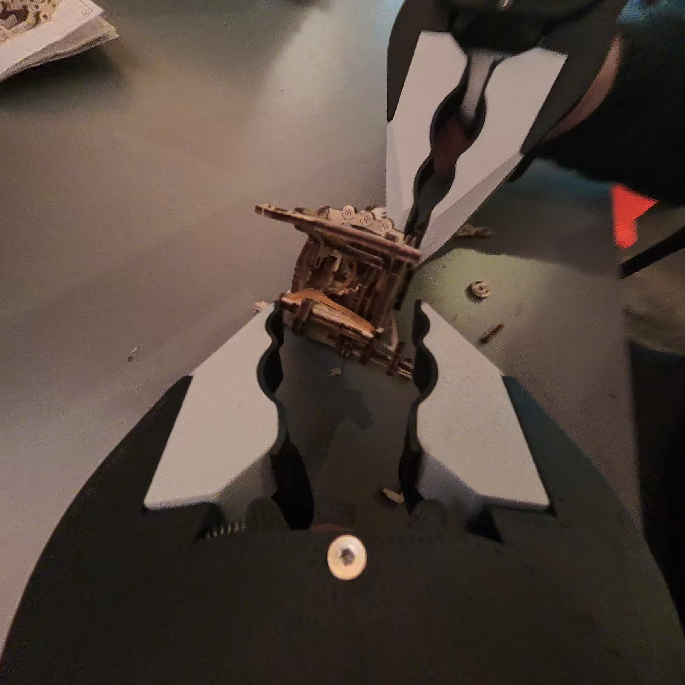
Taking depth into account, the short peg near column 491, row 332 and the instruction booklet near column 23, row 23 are 32.5 cm apart.
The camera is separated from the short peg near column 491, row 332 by 19.2 cm.
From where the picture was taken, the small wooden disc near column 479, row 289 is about 20.4 cm away.
